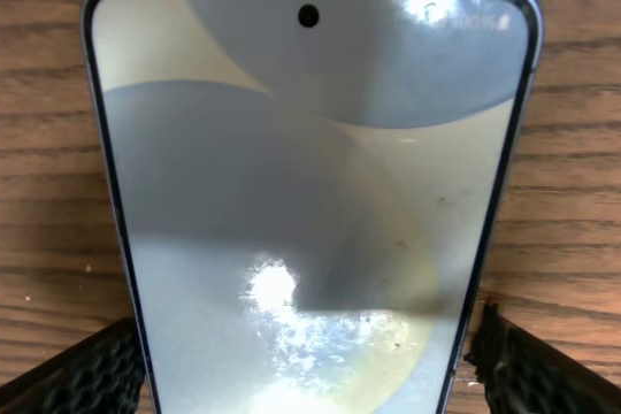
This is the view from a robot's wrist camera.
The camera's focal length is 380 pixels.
Work out how far the phone @ column 308, row 121 is from the camera's viewpoint. A rough figure will do.
=> 3 inches.
The gripper should point straight at the phone @ column 308, row 121. How far must it move in each in-plane direction? A rough figure will do.
=> Right 0 inches and up 2 inches.
